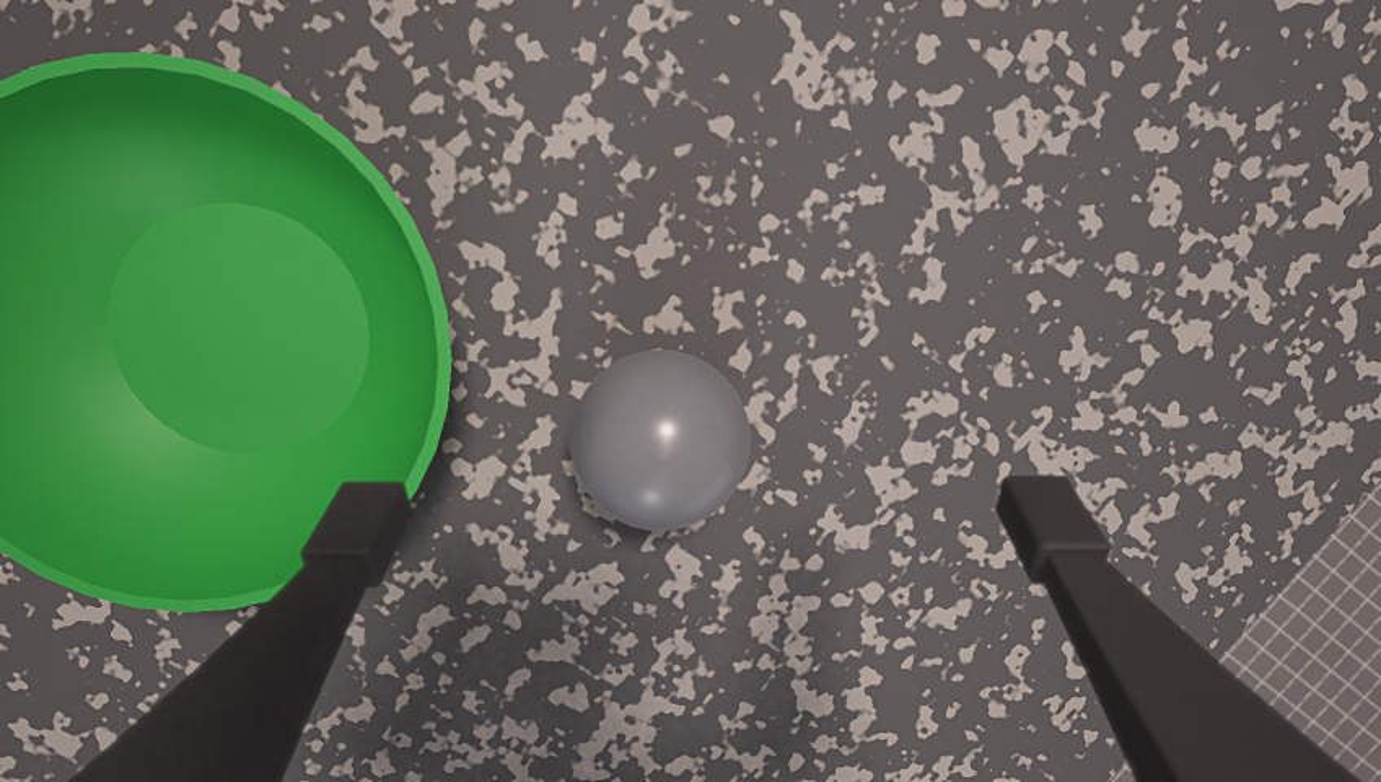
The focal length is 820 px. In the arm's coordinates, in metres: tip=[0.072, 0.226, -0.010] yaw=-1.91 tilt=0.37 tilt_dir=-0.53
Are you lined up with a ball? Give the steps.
Ball: pixel (660, 440)
Spot straight below the gripper: (680, 406)
Error right in the image ≈ -0.005 m
Error up in the image ≈ -0.007 m
Image right, in the arm's axes = (cos(yaw), sin(yaw)) = (cos(-1.91), sin(-1.91)) = (-0.333, -0.943)
Image up, in the arm's axes = (-sin(yaw), cos(yaw)) = (0.943, -0.333)
Move = error right · image right + error up · image up = -0.005 · (-0.333, -0.943) + (-0.007) · (0.943, -0.333) = (-0.005, 0.007) m
Goal = tip + move = (0.072, 0.226) + (-0.005, 0.007) = (0.067, 0.233) m
Length of the move = √((-0.005)² + 0.007²) = 0.009 m
Lined up (within 0.02 m)? 0.009 < 0.02, so yes
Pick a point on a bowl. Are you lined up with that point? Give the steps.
Bowl: pixel (197, 329)
Spot straight below the gripper: (680, 406)
Error right in the image ≈ -0.126 m
Error up in the image ≈ 0.016 m
Image right, in the arm's axes = (cos(yaw), sin(yaw)) = (cos(-1.91), sin(-1.91)) = (-0.333, -0.943)
Image up, in the arm's axes = (-sin(yaw), cos(yaw)) = (0.943, -0.333)
Move = error right · image right + error up · image up = -0.126 · (-0.333, -0.943) + 0.016 · (0.943, -0.333) = (0.057, 0.113) m
Goal = tip + move = (0.072, 0.226) + (0.057, 0.113) = (0.129, 0.339) m
Length of the move = √(0.057² + 0.113²) = 0.127 m
Lined up (within 0.02 m)? 0.127 ≥ 0.02, so no
